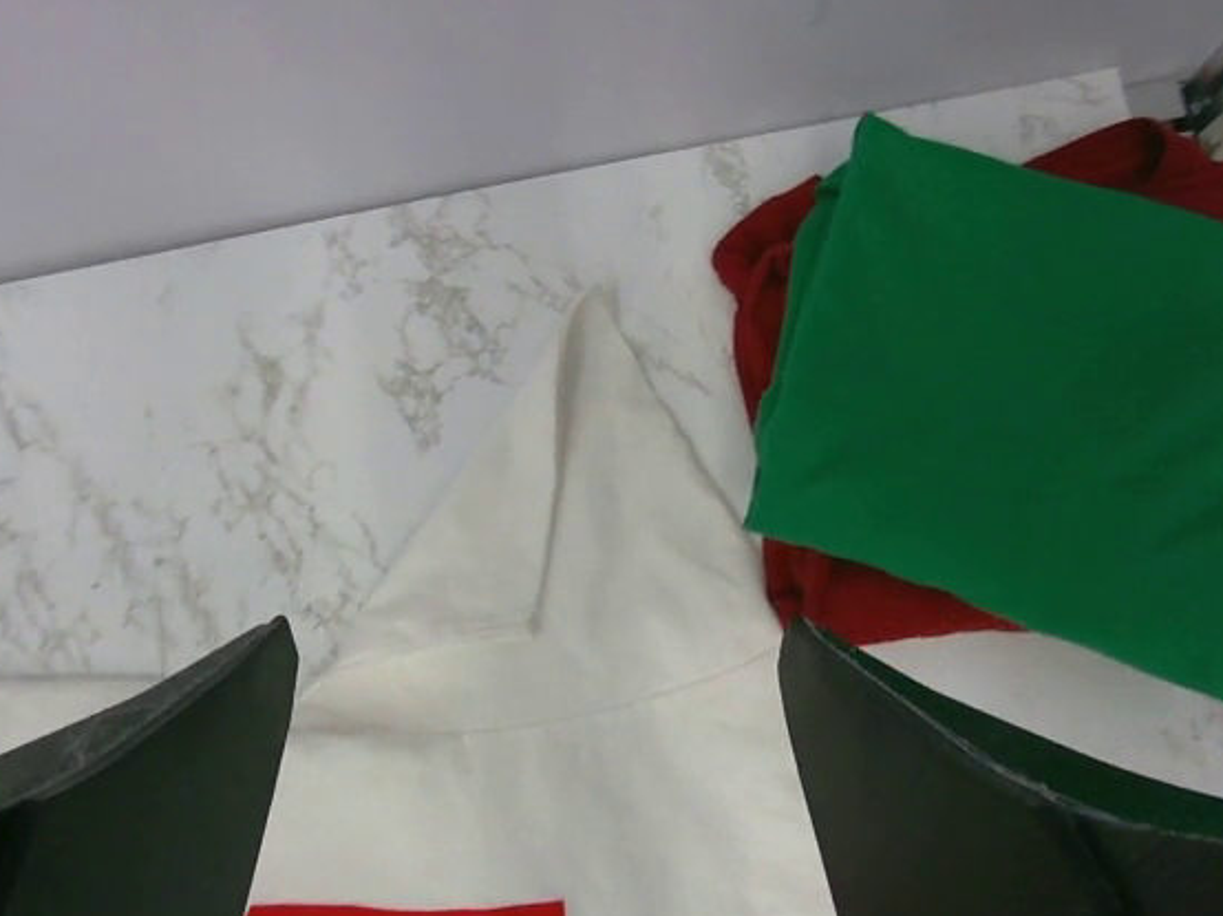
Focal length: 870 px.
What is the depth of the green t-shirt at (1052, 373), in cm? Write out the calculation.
Actual size ≈ 18.4 cm
Opposite edges: (982, 605), (1108, 191)
Size in the image = √((1108 − 982)² + (605 − 191)²) = 433 px
Distance from the camera = focal length × actual size ÷ size in the image = 870 × 18.4 ÷ 433 = 37.0 cm
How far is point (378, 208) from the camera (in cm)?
46.6
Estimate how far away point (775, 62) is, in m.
0.390
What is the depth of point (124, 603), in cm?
44.8
